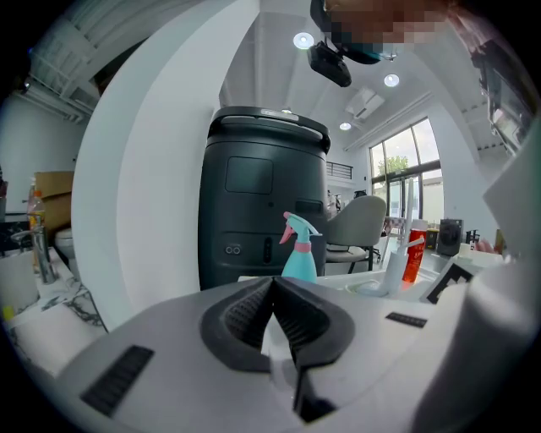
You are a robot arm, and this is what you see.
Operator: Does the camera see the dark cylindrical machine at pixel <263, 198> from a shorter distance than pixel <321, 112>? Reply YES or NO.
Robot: YES.
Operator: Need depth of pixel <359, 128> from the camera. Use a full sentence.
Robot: In this image, the depth of pixel <359, 128> is roughly 441.4 centimetres.
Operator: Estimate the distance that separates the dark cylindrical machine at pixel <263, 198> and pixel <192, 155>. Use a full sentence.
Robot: The estimated distance from pixel <192, 155> to the dark cylindrical machine at pixel <263, 198> is 23.4 centimetres.
